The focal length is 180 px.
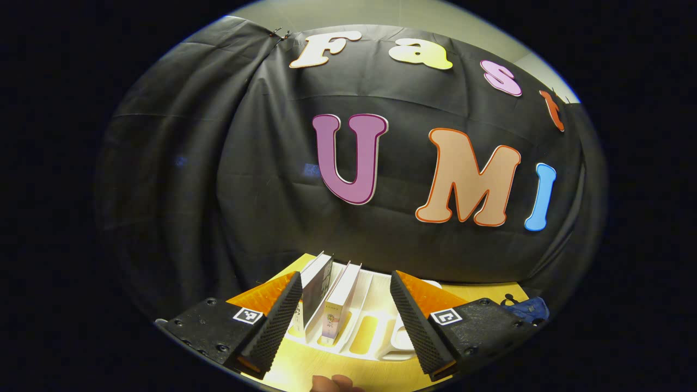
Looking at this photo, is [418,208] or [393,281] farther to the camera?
[418,208]

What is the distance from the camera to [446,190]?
440 mm

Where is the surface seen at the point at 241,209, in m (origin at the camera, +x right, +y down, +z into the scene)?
(-0.417, 0.046, 0.586)

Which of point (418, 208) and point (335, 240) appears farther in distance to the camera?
point (335, 240)

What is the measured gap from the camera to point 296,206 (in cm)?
66.4

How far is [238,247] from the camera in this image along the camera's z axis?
0.598 meters

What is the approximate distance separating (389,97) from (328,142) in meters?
0.267

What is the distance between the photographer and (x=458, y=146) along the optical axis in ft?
1.296

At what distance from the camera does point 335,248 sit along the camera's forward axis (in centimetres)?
68.0

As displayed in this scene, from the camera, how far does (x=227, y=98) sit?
0.455m

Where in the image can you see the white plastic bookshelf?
(375, 326)

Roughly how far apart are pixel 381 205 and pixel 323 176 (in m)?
0.226

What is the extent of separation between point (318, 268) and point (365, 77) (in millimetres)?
671

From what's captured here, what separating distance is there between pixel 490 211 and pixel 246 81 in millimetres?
1118

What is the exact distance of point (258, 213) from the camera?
0.621 meters

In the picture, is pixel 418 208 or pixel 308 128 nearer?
pixel 418 208

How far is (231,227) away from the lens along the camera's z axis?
575 millimetres

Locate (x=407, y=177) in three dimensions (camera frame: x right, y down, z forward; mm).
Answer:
(173, -75, 490)
